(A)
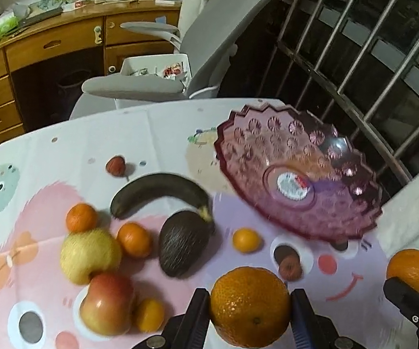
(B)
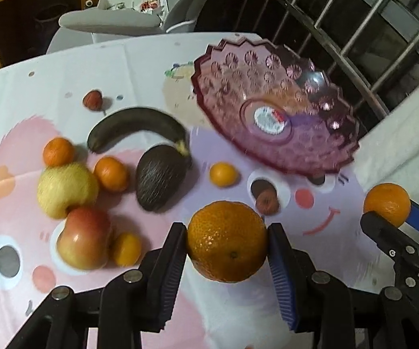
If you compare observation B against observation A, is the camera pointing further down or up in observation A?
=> Up.
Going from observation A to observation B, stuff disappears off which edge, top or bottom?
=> Top.
